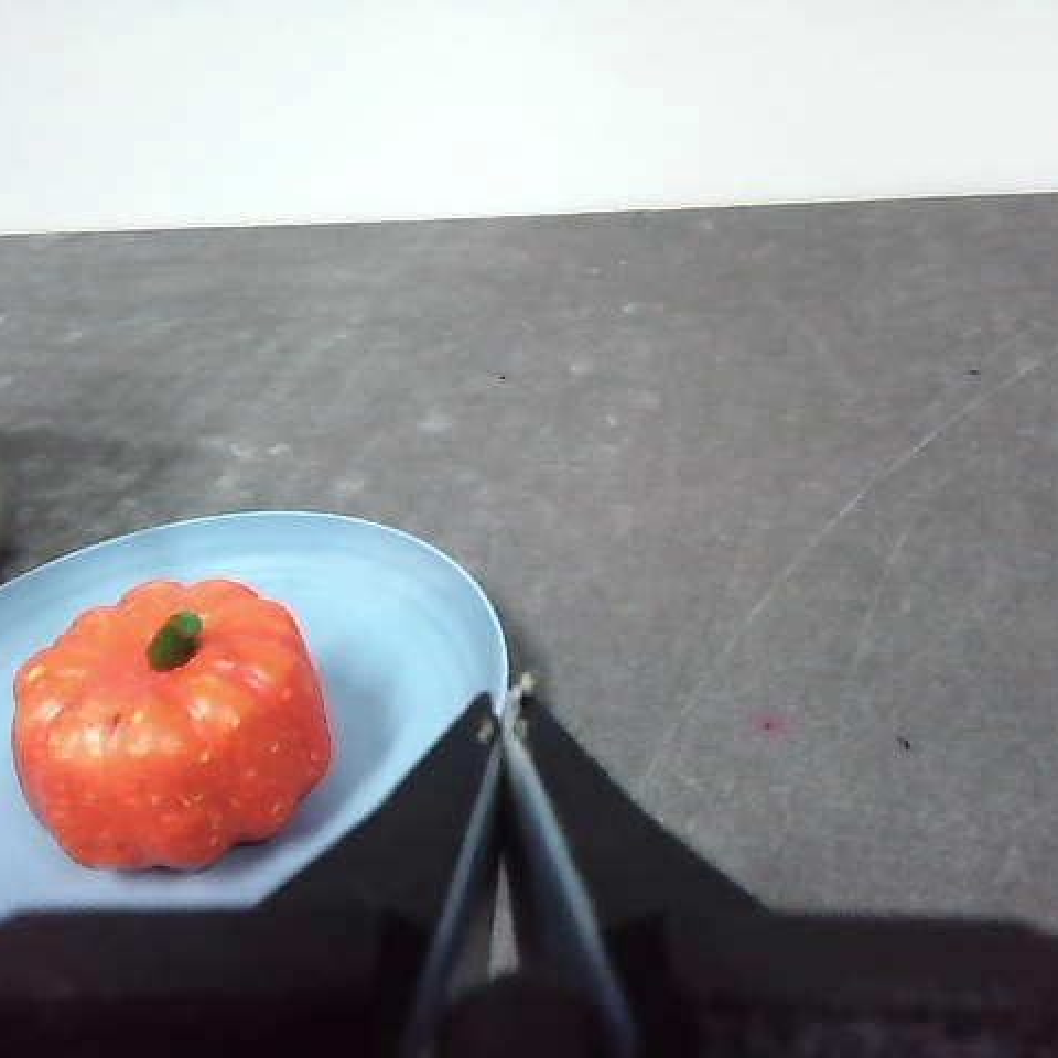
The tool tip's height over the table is 4.7 inches.
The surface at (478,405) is 0.0 inches above the table.
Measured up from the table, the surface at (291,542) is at 0.7 inches.
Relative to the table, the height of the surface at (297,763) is 1.1 inches.
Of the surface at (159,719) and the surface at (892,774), the surface at (159,719) is higher.
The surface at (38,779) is 1.7 inches above the table.
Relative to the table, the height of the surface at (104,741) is 2.1 inches.
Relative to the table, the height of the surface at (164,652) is 2.4 inches.
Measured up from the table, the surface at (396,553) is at 0.8 inches.
